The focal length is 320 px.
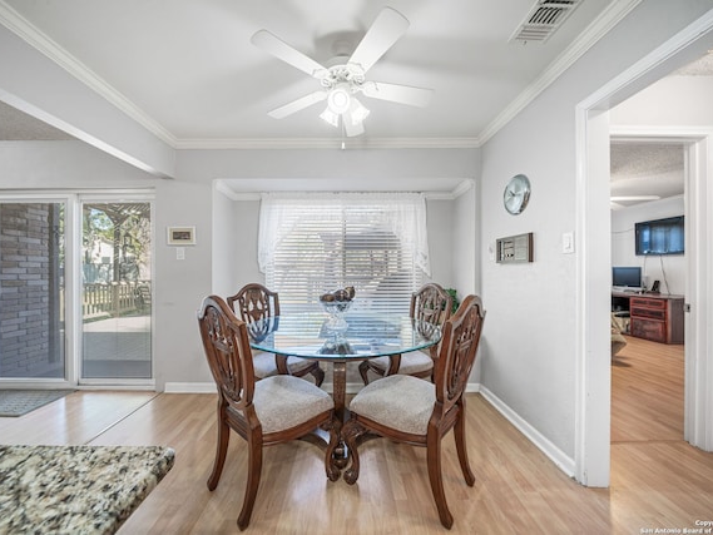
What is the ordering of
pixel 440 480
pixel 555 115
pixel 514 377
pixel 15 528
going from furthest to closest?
1. pixel 514 377
2. pixel 555 115
3. pixel 440 480
4. pixel 15 528

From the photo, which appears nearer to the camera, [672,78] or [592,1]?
[592,1]

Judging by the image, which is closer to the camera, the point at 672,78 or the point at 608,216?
the point at 608,216

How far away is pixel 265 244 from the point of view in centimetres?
342

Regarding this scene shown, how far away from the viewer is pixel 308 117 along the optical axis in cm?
252

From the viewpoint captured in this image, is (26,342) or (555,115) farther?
(26,342)

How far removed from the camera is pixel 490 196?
283 cm

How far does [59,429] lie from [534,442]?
3.42 metres

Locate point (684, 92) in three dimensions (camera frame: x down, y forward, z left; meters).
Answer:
(-1.13, 2.11, -2.11)

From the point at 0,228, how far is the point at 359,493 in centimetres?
413

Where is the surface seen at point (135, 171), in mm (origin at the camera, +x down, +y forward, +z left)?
(-927, 2986, 2124)

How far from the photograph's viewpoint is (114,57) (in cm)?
181

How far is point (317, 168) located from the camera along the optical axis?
117 inches

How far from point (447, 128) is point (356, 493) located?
2.76 meters

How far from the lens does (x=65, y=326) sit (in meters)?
3.04

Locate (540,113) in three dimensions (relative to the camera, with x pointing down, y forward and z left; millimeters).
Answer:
(-1021, 2143, -1217)

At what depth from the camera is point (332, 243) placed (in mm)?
3470

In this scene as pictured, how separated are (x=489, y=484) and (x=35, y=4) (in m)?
3.33

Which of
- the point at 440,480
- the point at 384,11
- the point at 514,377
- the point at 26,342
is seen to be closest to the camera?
the point at 384,11

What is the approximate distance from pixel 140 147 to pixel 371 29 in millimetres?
2112

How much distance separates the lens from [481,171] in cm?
301

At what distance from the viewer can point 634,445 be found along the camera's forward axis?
2.20 m

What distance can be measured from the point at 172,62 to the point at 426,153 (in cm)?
211
